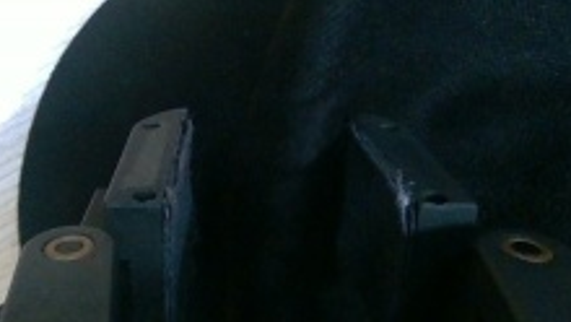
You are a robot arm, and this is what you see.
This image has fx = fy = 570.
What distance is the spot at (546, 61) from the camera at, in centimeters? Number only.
14.4
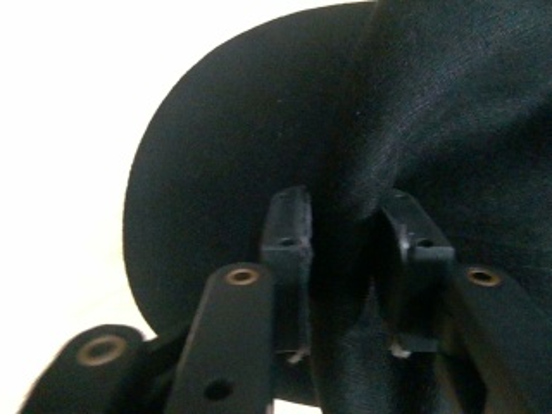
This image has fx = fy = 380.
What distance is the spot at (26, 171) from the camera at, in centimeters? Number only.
26.1
